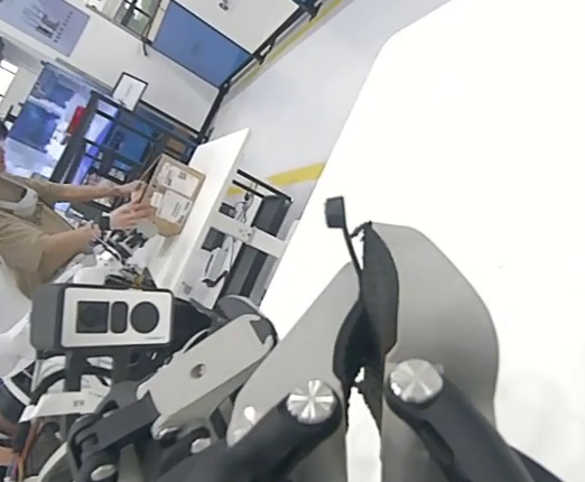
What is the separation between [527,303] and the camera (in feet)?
0.901

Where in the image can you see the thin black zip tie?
(336, 212)

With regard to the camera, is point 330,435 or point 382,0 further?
point 382,0

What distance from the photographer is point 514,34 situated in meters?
0.394

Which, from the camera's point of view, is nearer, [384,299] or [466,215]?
[384,299]

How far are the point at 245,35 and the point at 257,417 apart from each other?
492.6 centimetres

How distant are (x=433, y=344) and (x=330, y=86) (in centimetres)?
305.0

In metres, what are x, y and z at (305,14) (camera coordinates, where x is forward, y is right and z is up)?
(4.025, 0.160, 1.762)

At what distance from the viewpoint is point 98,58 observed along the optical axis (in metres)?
4.414

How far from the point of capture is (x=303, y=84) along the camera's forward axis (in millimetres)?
3467

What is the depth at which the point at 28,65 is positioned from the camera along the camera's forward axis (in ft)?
14.917

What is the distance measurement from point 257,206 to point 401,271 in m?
2.641

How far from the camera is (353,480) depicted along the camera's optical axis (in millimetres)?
349

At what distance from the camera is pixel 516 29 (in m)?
0.397

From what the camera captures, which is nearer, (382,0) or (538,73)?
(538,73)

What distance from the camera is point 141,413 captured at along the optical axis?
19.1cm

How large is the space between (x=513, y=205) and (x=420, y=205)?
0.109 m

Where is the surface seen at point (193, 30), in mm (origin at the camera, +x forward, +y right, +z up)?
(4756, -779, 1833)
